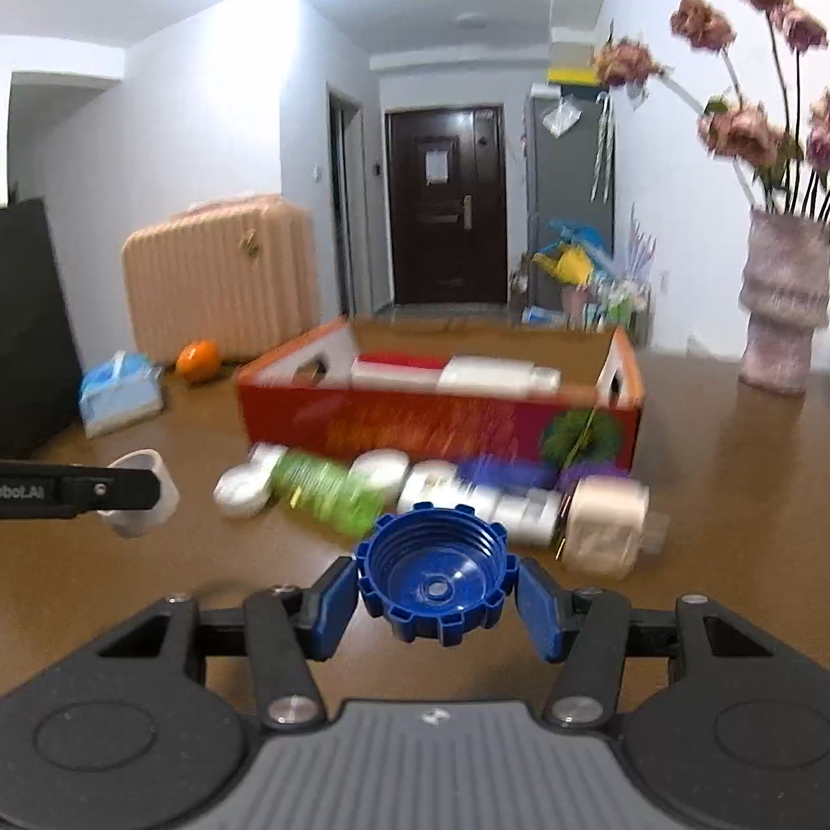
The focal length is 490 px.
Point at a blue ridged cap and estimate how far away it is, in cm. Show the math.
Location: (441, 573)
Edge pixels: (364, 601), (506, 548)
Size in the image = sqrt((506 - 364)^2 + (601 - 548)^2) = 152 px
Physical size: about 4.4 cm
Distance = focal length * physical size / size in the image = 490 * 4.4 / 152 = 14.2 cm
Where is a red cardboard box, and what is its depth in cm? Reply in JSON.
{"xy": [300, 399], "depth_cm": 37.1}
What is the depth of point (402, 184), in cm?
429.7
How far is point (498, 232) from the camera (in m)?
4.392
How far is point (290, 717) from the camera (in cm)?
5.4
